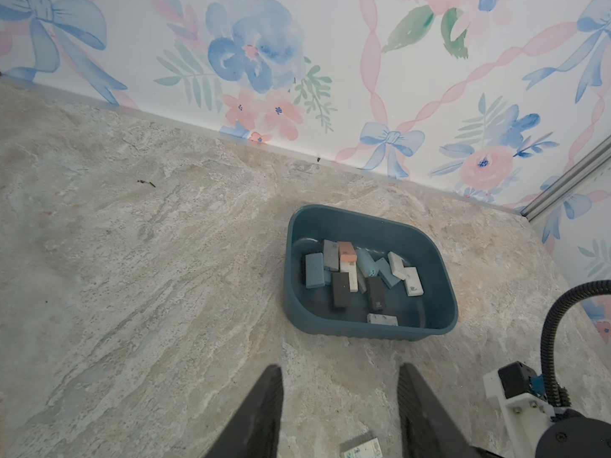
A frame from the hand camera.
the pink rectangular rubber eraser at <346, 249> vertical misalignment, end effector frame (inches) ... down 5.9
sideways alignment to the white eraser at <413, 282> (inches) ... right 4.5
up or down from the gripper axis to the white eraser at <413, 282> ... down
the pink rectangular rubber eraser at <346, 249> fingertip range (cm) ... 33.5
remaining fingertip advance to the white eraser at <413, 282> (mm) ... 299
